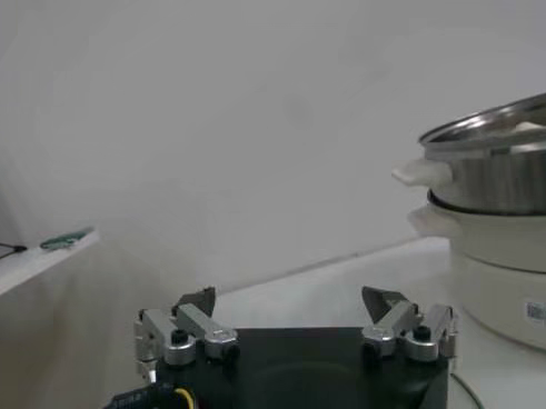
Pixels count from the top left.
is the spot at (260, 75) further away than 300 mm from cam yes
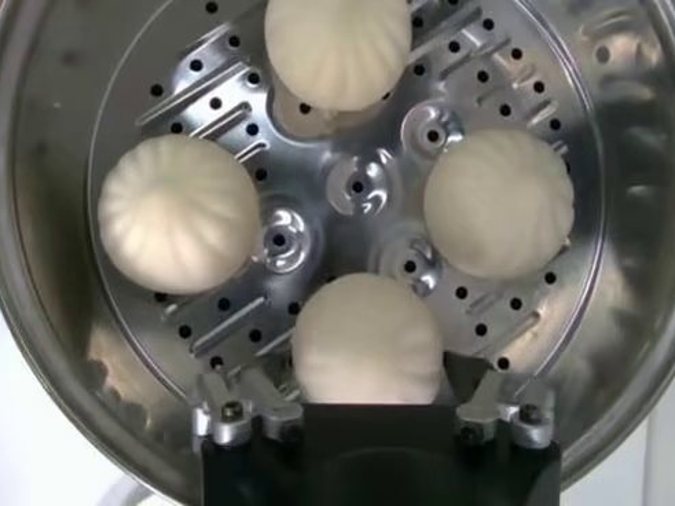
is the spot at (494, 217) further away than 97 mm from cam yes
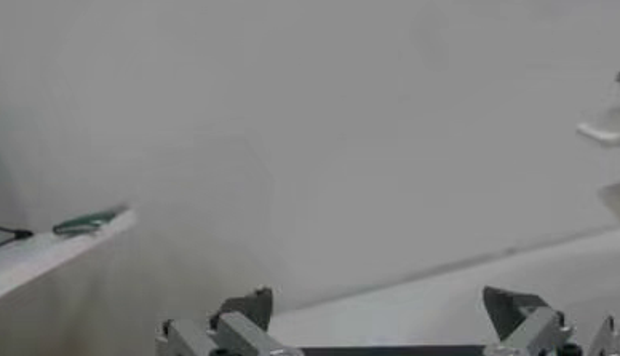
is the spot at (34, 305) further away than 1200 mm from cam no
